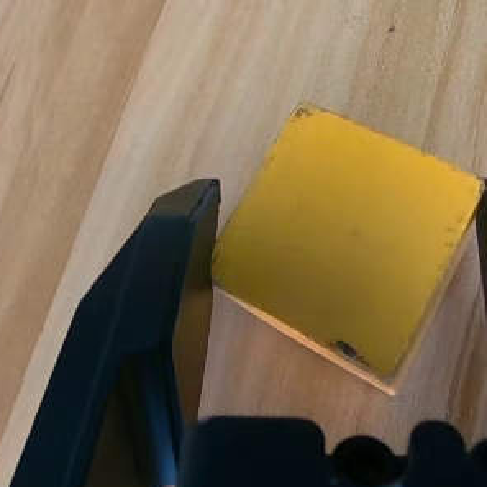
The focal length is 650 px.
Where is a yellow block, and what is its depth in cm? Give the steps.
Location: (343, 254)
Edge pixels: (295, 338), (393, 137)
Size in pixels = sqrt((393 - 295)^2 + (338 - 137)^2) = 224 px
Real size ≈ 4.1 cm
Distance = focal length * real size / size in pixels = 650 * 4.1 / 224 = 11.9 cm
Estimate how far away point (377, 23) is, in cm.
17.8
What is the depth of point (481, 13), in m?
0.173
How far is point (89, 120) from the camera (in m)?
0.185
